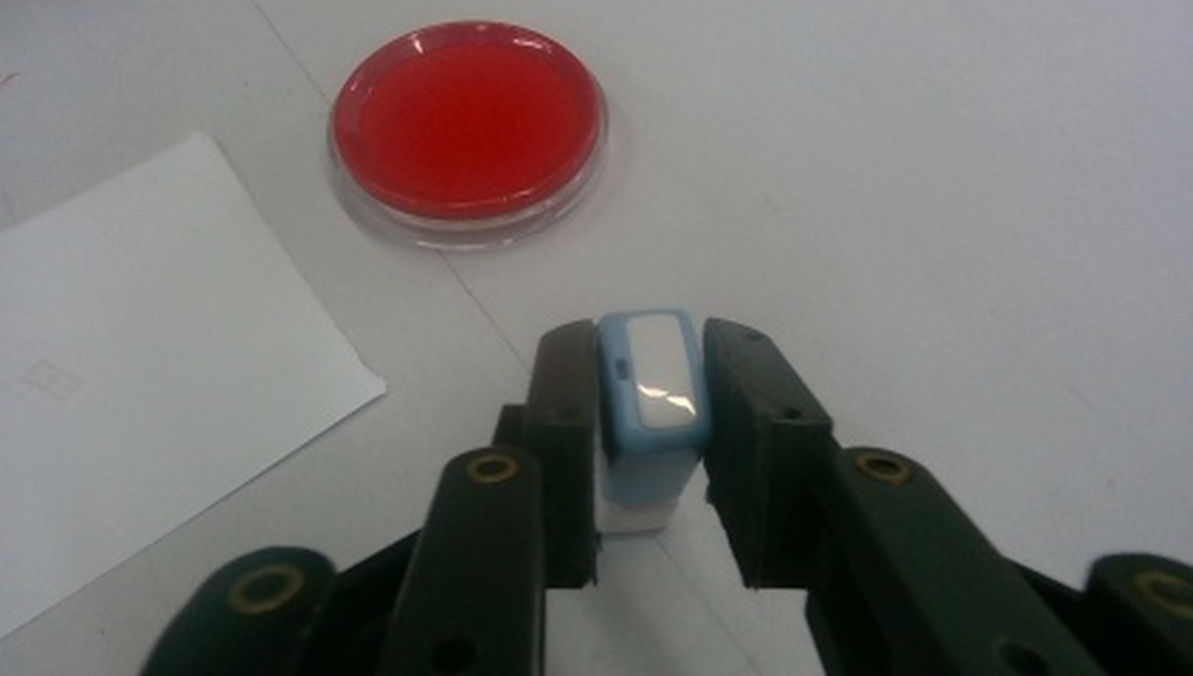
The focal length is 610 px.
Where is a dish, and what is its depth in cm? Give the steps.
Location: (468, 125)
Opposite edges: (333, 128), (603, 128)
Size in pixels = 603 - 333 = 270 px
Physical size ≈ 7.6 cm
Distance = focal length · physical size / size in pixels = 610 · 7.6 / 270 = 17.2 cm
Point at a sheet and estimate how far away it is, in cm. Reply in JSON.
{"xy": [128, 367], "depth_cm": 15.1}
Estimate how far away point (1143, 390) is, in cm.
15.5
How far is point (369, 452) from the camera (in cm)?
14.3
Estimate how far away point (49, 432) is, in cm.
14.3
